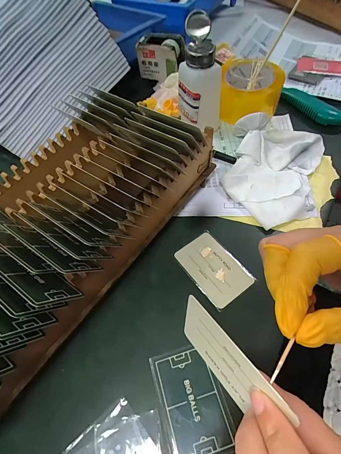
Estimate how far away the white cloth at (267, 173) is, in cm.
37.2
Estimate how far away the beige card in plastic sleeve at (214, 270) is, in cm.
30.8
